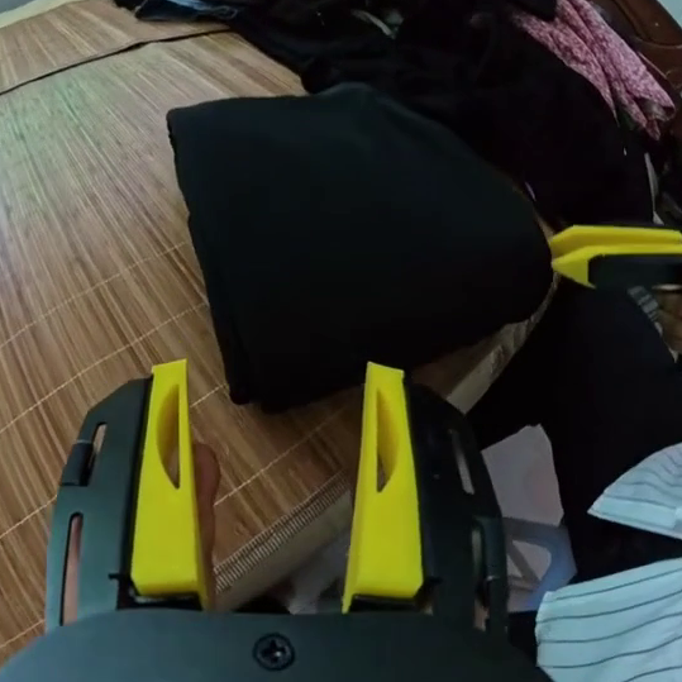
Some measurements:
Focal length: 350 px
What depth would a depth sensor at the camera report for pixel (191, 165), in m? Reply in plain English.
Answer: Measured from the camera, pixel (191, 165) is 0.234 metres away.
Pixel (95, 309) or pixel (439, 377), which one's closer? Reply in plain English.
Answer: Between pixel (439, 377) and pixel (95, 309), the lens is nearest to pixel (95, 309).
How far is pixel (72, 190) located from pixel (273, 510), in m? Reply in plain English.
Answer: The actual distance between pixel (72, 190) and pixel (273, 510) is close to 0.388 metres.
